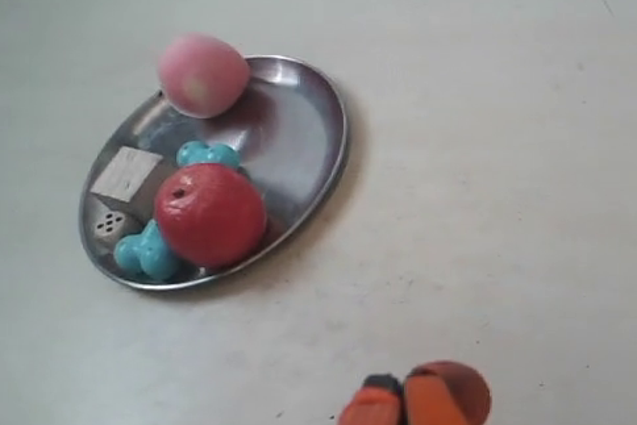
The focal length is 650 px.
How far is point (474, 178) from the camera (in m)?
0.508
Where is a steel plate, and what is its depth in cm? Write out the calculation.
Location: (304, 119)
Edge pixels: (79, 227), (349, 125)
Size in the image = sqrt((349 - 79)^2 + (227 - 125)^2) = 289 px
Physical size ≈ 26.1 cm
Distance from the camera = focal length * physical size / size in the image = 650 * 26.1 / 289 = 58.7 cm
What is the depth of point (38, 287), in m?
0.584
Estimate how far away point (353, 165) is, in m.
0.555
